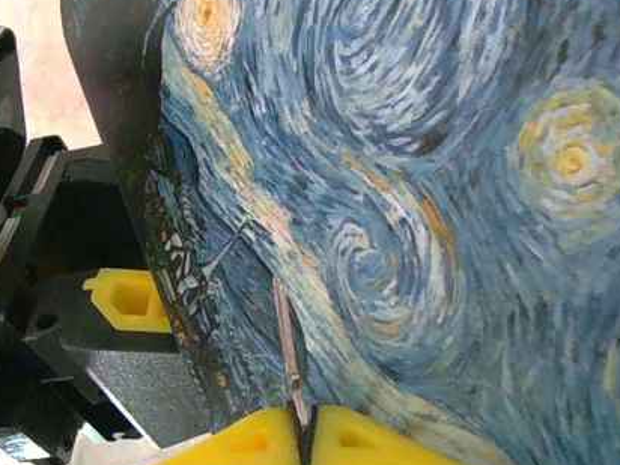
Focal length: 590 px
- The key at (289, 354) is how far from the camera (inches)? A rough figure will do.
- About 4 in from the camera.
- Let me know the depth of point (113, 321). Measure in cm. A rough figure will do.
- About 15 cm from the camera.
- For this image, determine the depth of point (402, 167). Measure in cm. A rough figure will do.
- That's 8 cm.
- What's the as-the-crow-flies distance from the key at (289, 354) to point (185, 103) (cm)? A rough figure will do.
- roughly 6 cm
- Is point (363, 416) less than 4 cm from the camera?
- No
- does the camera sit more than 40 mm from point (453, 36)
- Yes
